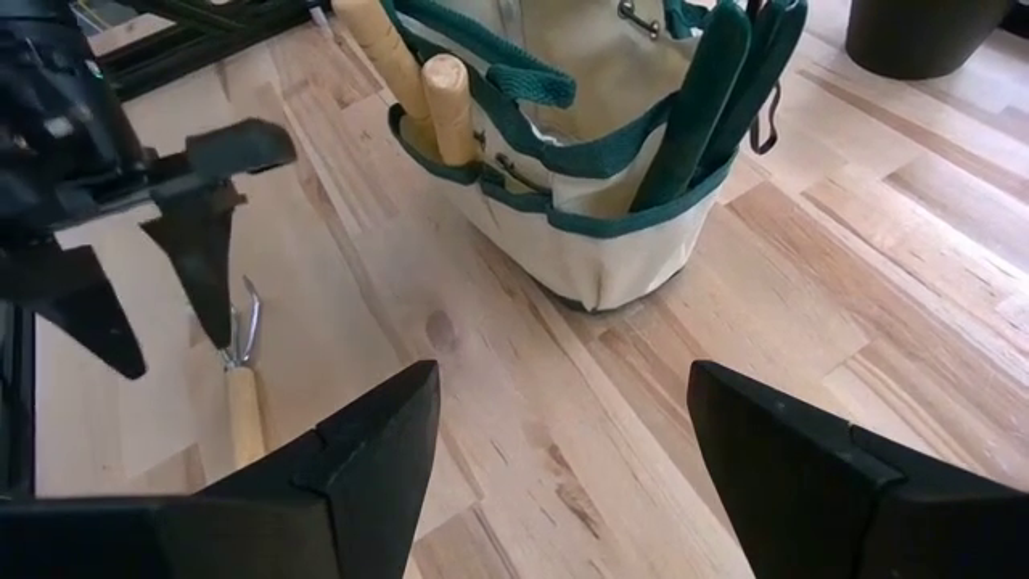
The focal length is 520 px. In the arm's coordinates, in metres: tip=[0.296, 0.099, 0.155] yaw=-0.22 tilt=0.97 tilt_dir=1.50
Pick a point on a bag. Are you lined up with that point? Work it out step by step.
Bag: pixel (595, 177)
Where the gripper would land if it went straight down: (623, 525)
Error right in the picture ≈ 0.008 m (measured parallel to the ground, though from here the point appears left of the landing spot)
Error up in the picture ≈ 0.107 m
Picture right, in the arm's axes = (cos(yaw), sin(yaw)) = (cos(-0.22), sin(-0.22)) = (0.976, -0.218)
Picture up, in the arm's axes = (-sin(yaw), cos(yaw)) = (0.218, 0.976)
Move = error right × picture right + error up × picture up = 0.008 × (0.976, -0.218) + 0.107 × (0.218, 0.976) = (0.031, 0.103) m
Target = tip + move = (0.296, 0.099) + (0.031, 0.103) = (0.327, 0.202) m
Distance to move = √(0.031² + 0.103²) = 0.108 m
Lined up (within 0.02 m)? 0.108 ≥ 0.02, so no
